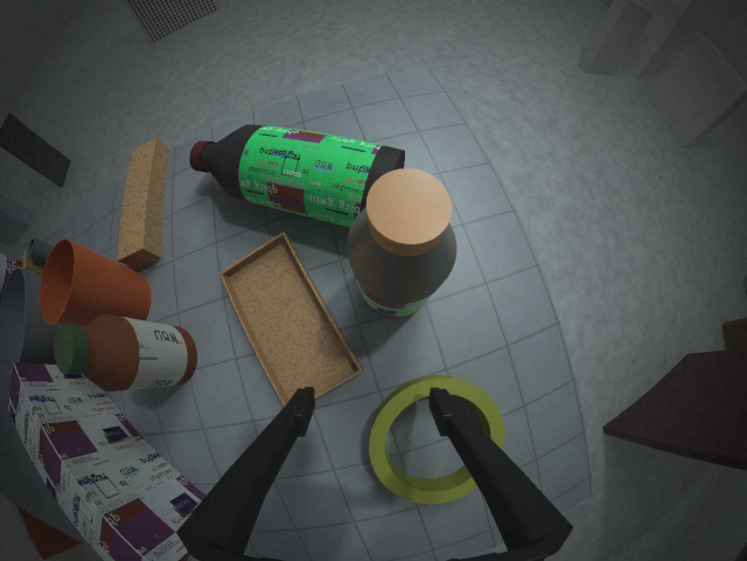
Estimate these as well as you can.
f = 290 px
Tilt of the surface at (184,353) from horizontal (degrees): 89 deg
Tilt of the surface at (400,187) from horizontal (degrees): 0 deg
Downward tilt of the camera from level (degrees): 77 deg
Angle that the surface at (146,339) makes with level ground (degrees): 90 deg
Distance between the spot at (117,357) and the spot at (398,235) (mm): 184 mm
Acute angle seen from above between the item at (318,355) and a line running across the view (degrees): 59 deg
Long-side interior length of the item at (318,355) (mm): 121 mm
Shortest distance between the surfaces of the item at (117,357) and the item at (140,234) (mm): 72 mm
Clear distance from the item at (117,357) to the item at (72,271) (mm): 23 mm
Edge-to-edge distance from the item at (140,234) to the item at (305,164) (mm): 62 mm
